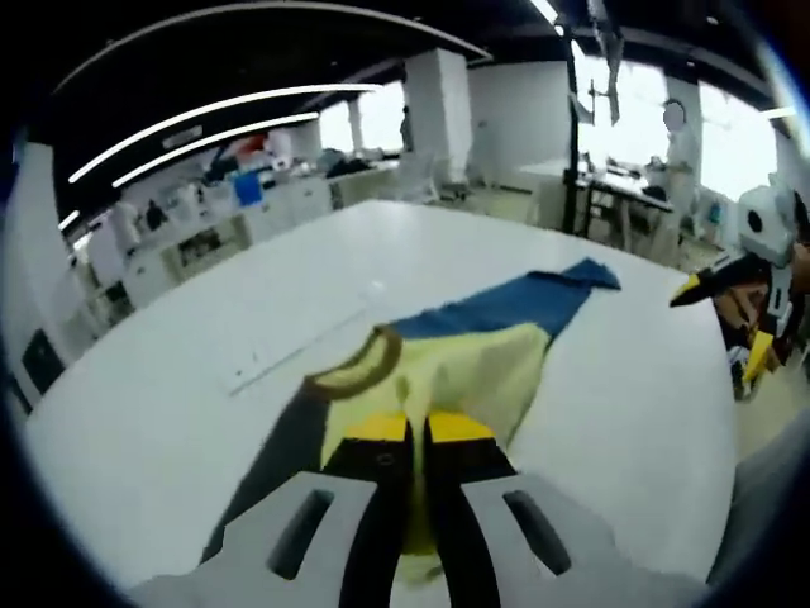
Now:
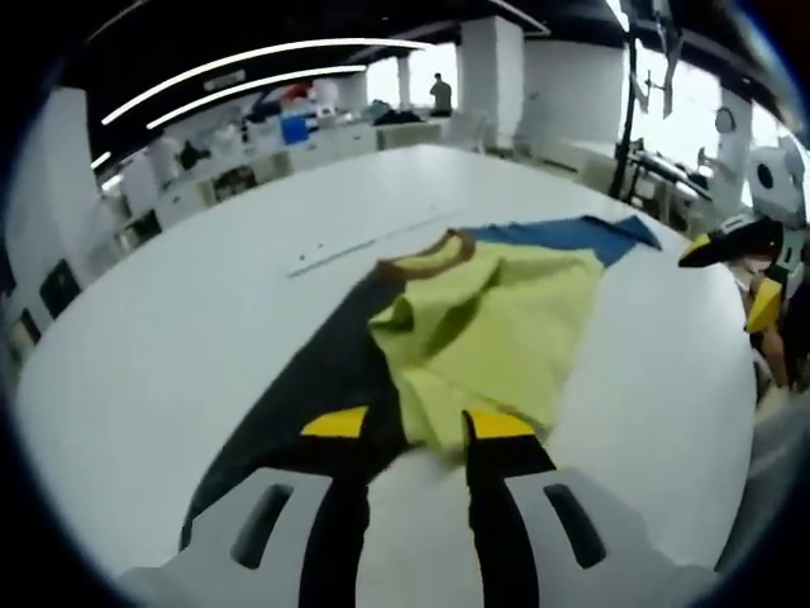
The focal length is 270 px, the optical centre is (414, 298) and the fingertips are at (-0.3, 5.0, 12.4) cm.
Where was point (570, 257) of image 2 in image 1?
[509, 338]
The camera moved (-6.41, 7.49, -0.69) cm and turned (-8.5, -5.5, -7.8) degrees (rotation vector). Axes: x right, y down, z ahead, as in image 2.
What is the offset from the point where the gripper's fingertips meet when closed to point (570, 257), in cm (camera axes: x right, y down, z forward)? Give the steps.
In image 1: (509, 338)
Lens distortion: too large to triangulate
Depth by eye: about 27.2 cm
Right of the camera: about 18.0 cm
Down from the camera: about -4.6 cm
From the fingertips = (right, down, depth) - fingertips = (18.0, -4.6, 27.2) - (-0.3, 5.0, 12.4) = (18.3, -9.6, 14.8) cm
Would closing now pinch that exact spot? no
